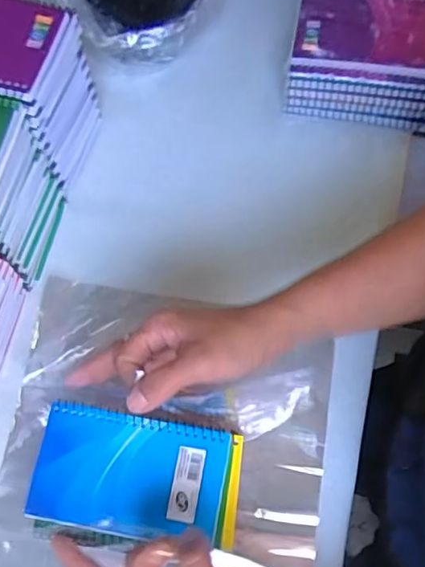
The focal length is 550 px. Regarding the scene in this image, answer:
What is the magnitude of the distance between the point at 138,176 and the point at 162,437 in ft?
0.858

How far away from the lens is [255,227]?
51.3 centimetres

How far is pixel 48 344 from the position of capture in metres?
0.457

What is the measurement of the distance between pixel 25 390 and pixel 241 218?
24.6cm

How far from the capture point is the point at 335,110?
21.05 inches

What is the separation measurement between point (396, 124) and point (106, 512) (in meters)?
0.422

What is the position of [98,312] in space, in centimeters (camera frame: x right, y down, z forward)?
(-10.0, 2.7, 47.0)

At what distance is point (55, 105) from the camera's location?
45.1 centimetres

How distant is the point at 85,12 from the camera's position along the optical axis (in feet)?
1.705

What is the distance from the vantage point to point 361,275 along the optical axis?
13.81 inches

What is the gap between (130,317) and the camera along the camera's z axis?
470 mm

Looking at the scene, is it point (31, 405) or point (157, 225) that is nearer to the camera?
point (31, 405)

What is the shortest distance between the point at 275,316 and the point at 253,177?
22.4 centimetres

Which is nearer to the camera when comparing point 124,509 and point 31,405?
point 124,509

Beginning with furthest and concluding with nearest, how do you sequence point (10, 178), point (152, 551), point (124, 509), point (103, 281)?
point (103, 281)
point (10, 178)
point (124, 509)
point (152, 551)

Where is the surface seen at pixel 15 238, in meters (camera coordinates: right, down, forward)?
(-0.157, -0.034, 0.436)

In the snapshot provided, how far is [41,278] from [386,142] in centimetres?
33.9

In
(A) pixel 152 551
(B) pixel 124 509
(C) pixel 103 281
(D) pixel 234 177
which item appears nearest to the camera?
(A) pixel 152 551

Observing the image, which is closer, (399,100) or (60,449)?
(60,449)

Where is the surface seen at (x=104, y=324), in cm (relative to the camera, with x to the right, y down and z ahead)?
(-9.4, 3.7, 46.8)

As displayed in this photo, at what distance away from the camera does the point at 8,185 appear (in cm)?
41.6

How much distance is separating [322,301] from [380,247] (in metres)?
0.048

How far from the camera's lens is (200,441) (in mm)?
371
